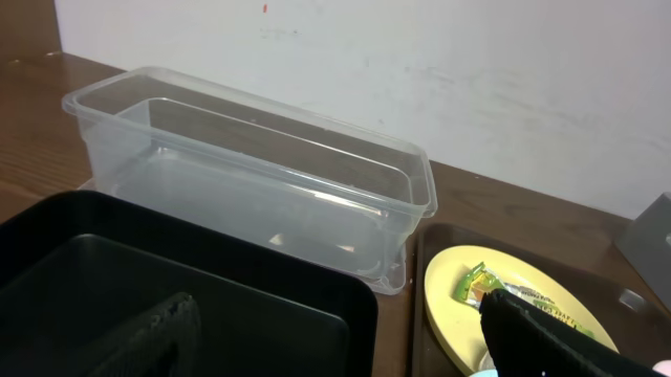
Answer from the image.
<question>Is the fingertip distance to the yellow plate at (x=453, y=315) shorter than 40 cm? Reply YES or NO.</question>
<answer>YES</answer>
